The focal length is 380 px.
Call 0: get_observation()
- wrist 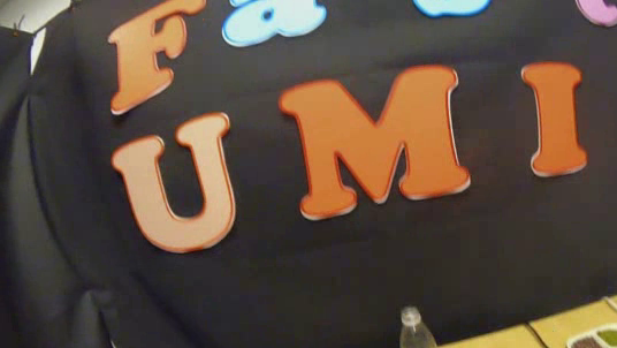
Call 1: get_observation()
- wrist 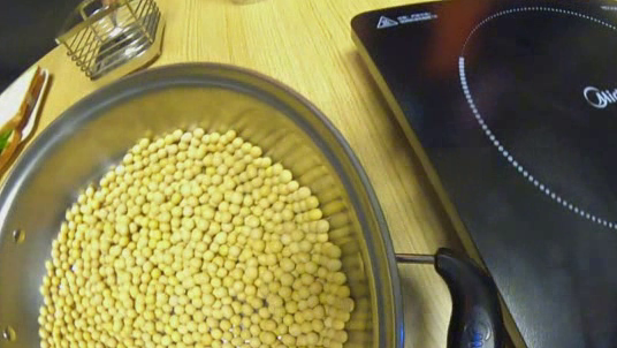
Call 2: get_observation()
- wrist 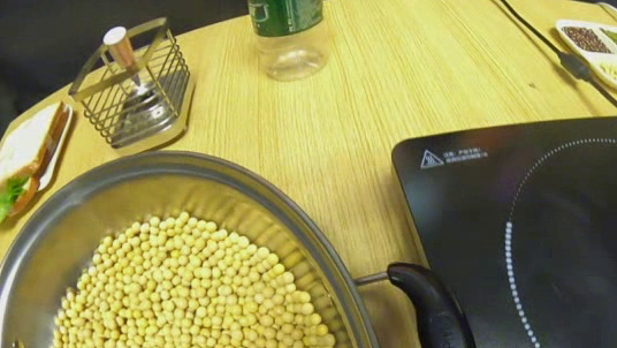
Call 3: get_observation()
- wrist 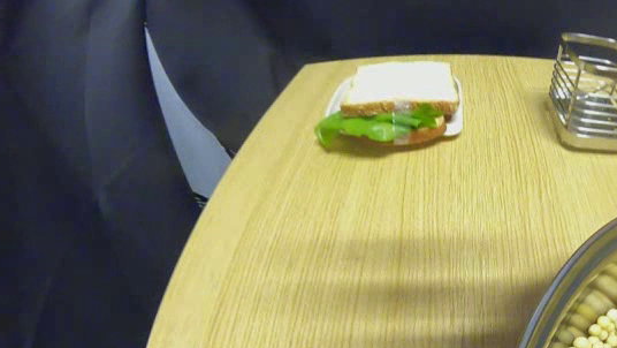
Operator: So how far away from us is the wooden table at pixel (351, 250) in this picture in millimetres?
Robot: 236
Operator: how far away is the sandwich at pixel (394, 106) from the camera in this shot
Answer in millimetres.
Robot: 297
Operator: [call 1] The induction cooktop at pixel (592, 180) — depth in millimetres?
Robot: 138
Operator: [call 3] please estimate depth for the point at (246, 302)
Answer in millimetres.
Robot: 229
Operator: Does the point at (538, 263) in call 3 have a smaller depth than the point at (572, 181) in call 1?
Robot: No
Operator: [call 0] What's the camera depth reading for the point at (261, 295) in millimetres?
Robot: 740
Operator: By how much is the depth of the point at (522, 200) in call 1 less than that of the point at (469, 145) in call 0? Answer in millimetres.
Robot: 492
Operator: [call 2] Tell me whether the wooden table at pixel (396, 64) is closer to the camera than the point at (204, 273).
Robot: No
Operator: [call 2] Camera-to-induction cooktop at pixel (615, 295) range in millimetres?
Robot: 120
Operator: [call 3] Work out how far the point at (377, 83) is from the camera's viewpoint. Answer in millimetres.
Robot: 334
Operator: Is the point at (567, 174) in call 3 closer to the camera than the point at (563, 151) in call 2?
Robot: No
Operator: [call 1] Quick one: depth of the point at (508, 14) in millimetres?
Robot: 205
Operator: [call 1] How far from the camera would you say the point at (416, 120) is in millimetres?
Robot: 172
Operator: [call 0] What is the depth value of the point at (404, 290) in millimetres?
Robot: 694
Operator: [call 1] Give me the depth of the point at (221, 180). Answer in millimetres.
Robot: 209
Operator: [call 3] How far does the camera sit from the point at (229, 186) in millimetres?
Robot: 347
